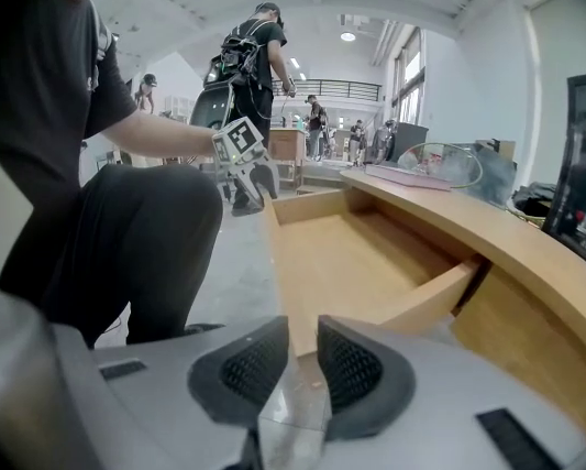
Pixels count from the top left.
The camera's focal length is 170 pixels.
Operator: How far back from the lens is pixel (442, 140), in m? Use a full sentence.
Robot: Pixel (442, 140) lies at roughly 1.740 metres from the camera.
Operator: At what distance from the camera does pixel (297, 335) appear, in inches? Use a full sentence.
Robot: Pixel (297, 335) appears at a camera distance of 3.9 inches.
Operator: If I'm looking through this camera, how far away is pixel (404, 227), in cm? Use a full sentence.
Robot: Pixel (404, 227) sits 33.7 centimetres from the camera.
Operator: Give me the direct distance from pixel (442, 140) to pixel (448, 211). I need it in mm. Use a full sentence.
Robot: Pixel (442, 140) and pixel (448, 211) sit about 2953 millimetres from each other.
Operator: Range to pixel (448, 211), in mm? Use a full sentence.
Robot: Measured from the camera, pixel (448, 211) is 169 millimetres away.
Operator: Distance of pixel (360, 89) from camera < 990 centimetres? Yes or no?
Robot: yes
